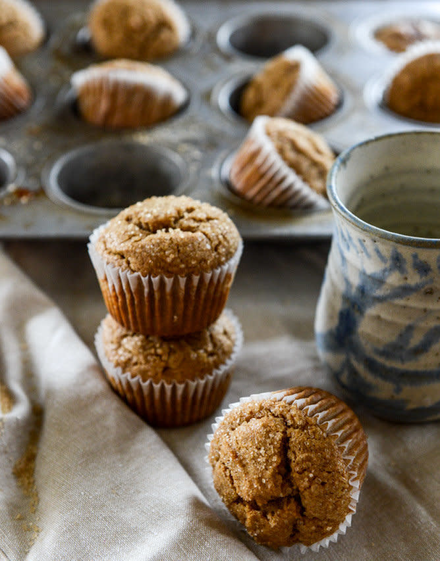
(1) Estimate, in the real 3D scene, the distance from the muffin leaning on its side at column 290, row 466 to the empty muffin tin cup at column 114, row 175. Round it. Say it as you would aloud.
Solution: twenty-five centimetres
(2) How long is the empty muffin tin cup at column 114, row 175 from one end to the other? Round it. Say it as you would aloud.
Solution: eight centimetres
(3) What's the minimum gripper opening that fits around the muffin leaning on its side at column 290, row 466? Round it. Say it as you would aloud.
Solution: six centimetres
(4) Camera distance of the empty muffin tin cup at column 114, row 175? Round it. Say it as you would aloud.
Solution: fifty-seven centimetres
